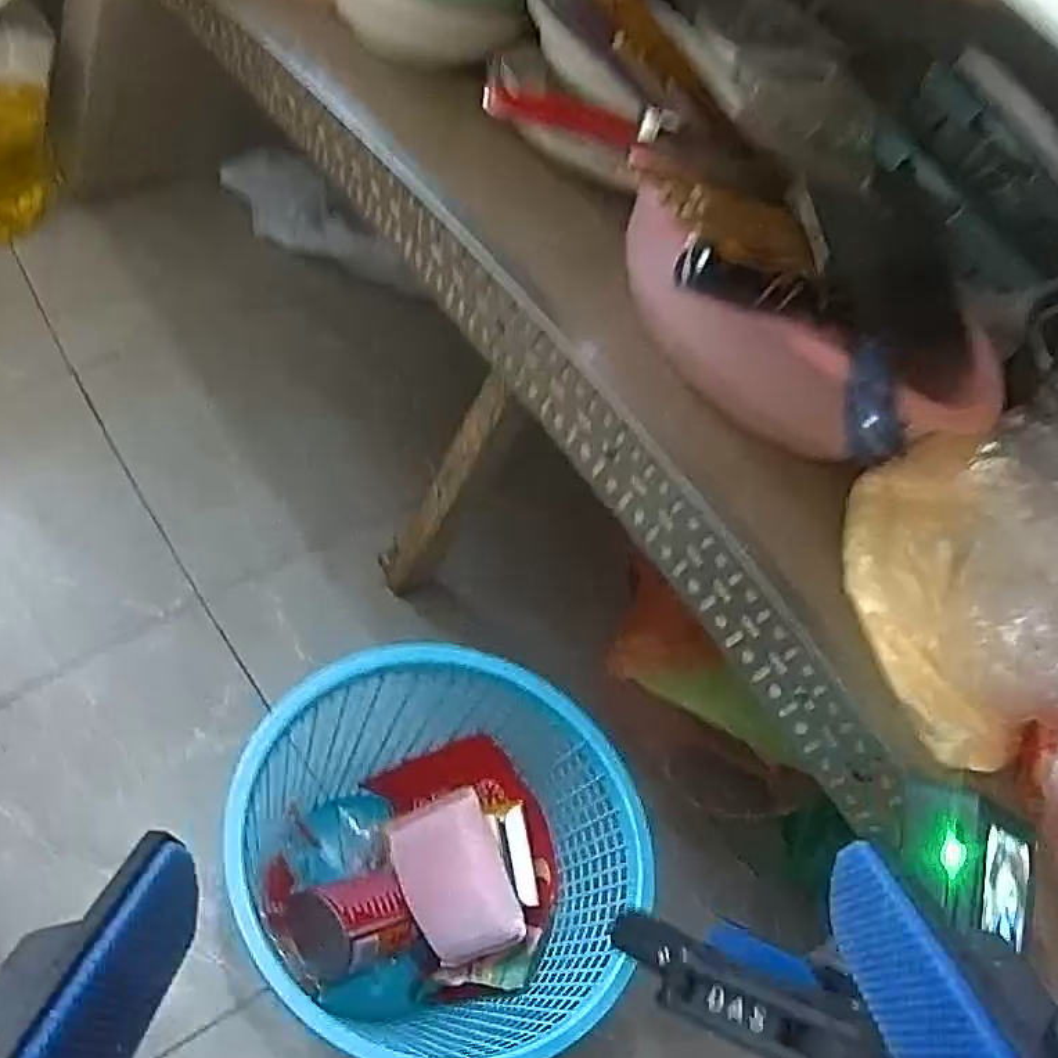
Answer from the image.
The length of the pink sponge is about 113 millimetres.
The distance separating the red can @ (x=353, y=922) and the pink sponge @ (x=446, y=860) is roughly 83 millimetres.
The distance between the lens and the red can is 559 millimetres.
